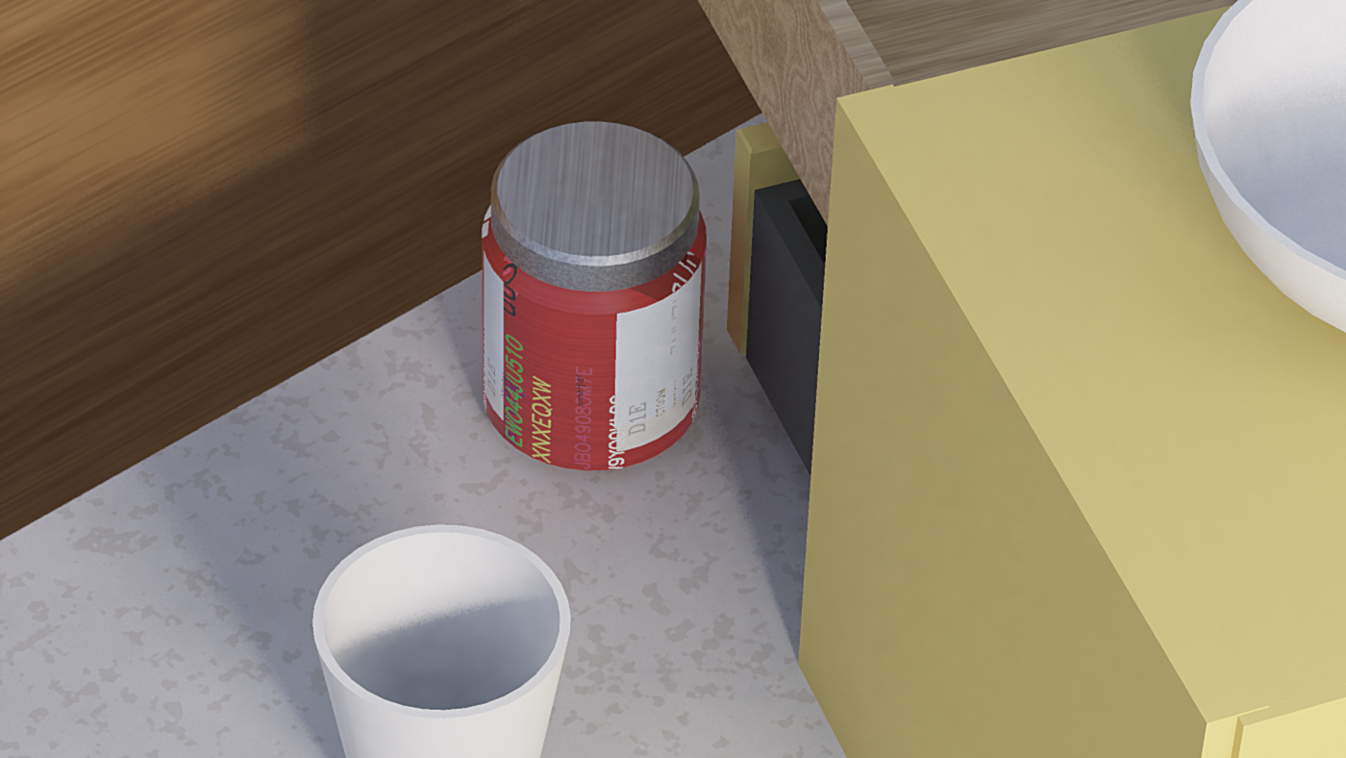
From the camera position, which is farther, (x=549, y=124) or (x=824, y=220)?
(x=549, y=124)

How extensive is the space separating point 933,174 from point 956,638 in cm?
13.1

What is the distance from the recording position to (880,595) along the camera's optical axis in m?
1.393

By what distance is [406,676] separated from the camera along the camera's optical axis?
4.754ft

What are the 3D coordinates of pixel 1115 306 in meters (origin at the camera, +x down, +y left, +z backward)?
(-0.019, -0.116, -1.268)

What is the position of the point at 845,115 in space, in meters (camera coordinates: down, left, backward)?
(-0.071, -0.047, -1.317)

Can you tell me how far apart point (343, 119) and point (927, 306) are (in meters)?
0.524

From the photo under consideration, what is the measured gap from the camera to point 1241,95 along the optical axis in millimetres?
1283

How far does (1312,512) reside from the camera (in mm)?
1218

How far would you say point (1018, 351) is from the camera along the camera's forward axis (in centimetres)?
125.5

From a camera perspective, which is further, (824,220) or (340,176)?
(340,176)

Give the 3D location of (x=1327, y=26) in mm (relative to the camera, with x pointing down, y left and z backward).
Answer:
(-94, -175, -1299)

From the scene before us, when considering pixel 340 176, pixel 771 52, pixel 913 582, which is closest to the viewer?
pixel 913 582

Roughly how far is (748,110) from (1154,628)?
30.75 inches

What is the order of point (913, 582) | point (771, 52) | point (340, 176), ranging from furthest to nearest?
point (340, 176) → point (771, 52) → point (913, 582)

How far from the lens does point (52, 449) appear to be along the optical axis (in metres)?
1.771

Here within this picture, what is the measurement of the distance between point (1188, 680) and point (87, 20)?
0.603 metres

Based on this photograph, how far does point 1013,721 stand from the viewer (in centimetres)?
130.6

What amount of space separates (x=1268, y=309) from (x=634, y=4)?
0.621 metres

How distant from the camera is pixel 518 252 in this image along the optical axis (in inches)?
58.43

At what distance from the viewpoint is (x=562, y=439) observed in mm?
1527

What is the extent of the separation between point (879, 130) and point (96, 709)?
1.068 feet

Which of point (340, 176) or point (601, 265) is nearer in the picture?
point (601, 265)
